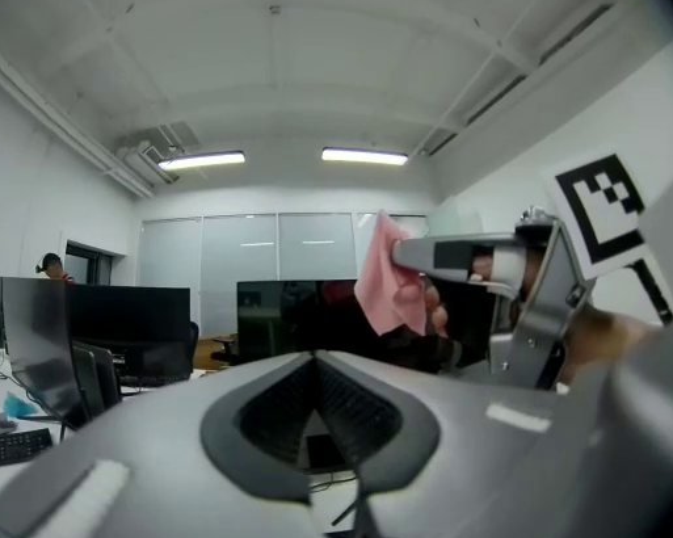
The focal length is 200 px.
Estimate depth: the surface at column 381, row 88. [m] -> around 2.027 metres
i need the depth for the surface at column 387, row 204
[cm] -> around 322.6 centimetres
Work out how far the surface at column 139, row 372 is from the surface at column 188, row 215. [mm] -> around 2802 millimetres
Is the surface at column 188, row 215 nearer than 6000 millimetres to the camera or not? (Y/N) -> Y
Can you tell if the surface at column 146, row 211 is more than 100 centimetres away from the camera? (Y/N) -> Y
